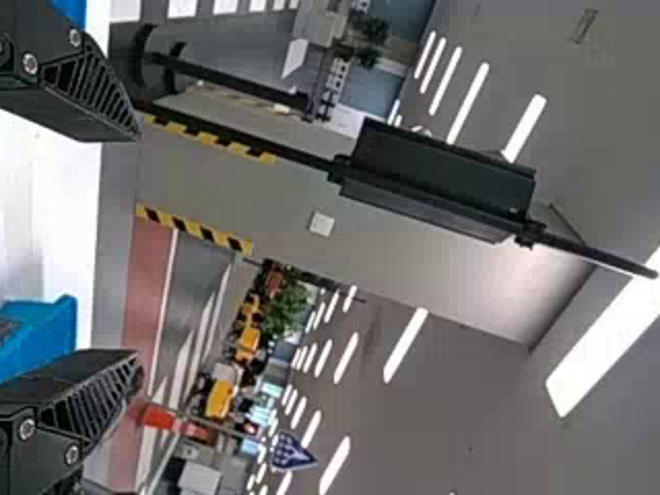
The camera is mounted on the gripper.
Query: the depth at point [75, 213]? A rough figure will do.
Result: Roughly 64 cm from the viewpoint.
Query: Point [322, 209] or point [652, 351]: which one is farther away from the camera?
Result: I think point [322, 209].
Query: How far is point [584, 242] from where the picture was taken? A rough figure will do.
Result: I'd estimate 281 cm.
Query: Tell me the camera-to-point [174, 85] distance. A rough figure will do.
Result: Maybe 271 cm.
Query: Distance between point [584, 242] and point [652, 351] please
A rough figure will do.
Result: My estimate is 92 cm.
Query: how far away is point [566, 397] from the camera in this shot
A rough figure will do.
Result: Its depth is about 246 cm.
